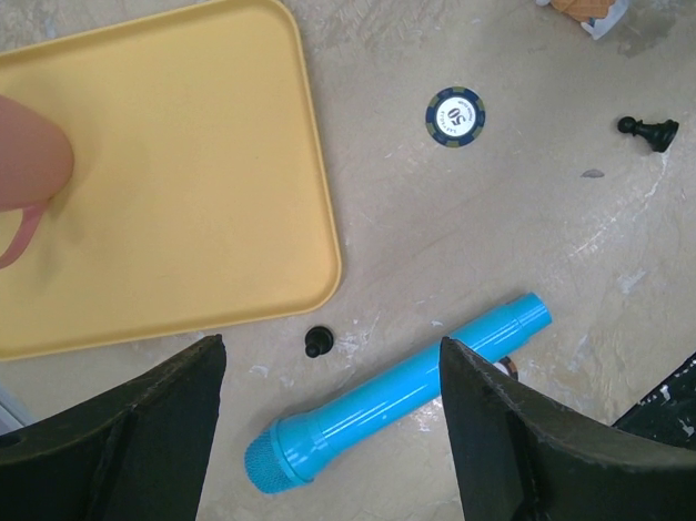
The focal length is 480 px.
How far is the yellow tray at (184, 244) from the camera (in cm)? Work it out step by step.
Real size ≈ 22.2 cm
Edges: (95, 31), (152, 336)
Apparent size = √((152 - 95)² + (336 - 31)²) = 310 px
Distance = focal length × real size / apparent size = 480 × 22.2 / 310 = 34.4 cm
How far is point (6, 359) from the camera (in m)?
0.367
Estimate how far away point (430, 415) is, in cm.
35.3
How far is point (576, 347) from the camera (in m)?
0.336
